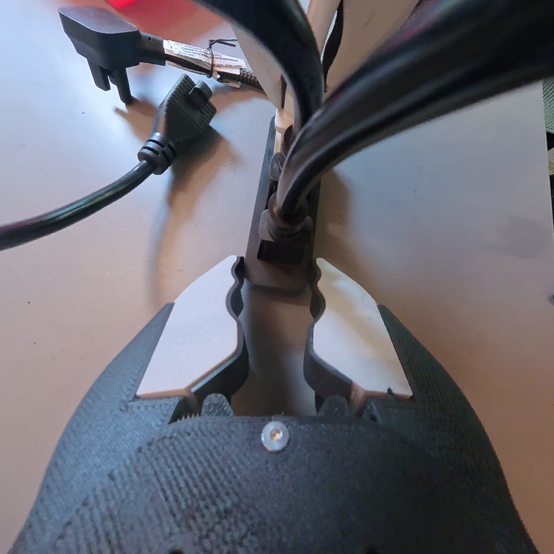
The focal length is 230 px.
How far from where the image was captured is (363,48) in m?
0.081

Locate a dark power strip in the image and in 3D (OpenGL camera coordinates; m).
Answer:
[260, 192], at (-0.009, 0.050, -0.138)

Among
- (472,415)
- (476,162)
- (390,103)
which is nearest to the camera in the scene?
(390,103)

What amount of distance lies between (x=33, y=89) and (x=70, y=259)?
142 millimetres

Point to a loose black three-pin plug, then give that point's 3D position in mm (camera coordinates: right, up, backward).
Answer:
[101, 39], at (-103, 140, -137)

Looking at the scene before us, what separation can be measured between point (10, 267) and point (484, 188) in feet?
1.089

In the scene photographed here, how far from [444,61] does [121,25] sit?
21.1 centimetres

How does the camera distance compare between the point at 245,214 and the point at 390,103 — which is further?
the point at 245,214

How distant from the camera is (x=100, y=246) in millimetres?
150

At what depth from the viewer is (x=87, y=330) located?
0.453 feet

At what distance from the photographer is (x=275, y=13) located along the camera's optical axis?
1.47 inches

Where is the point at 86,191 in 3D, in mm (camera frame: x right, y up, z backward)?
(-130, 58, -158)

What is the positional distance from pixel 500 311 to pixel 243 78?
0.819 ft

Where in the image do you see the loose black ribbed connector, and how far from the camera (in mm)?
(183, 114), 149 mm

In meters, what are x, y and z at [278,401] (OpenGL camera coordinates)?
(0.001, -0.073, -0.136)

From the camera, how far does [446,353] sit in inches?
5.85

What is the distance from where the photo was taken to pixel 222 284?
0.337 ft

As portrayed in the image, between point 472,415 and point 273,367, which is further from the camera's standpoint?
point 273,367

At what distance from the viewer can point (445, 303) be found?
156 millimetres

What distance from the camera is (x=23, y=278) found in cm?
14.2
